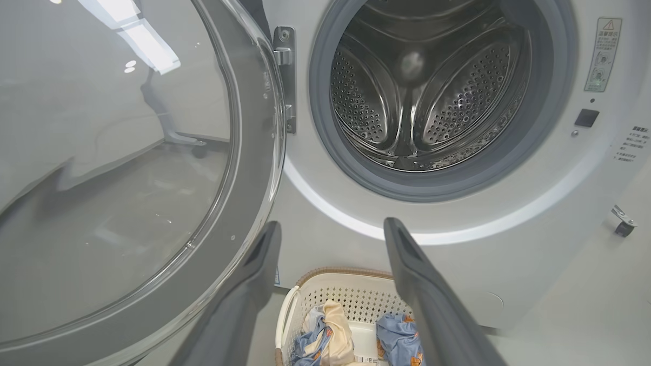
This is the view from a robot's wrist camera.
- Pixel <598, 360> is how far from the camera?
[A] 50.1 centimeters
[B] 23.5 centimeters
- A
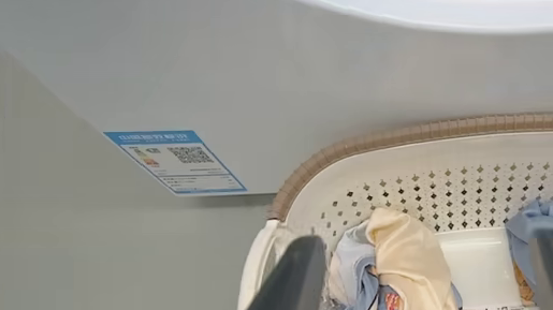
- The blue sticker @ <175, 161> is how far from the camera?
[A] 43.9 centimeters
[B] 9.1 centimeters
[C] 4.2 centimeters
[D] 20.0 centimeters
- A
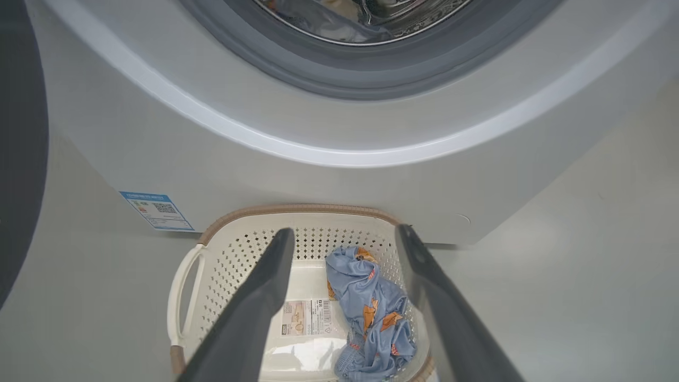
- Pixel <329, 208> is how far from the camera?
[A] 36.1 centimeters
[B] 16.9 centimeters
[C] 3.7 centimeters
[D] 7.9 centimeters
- A
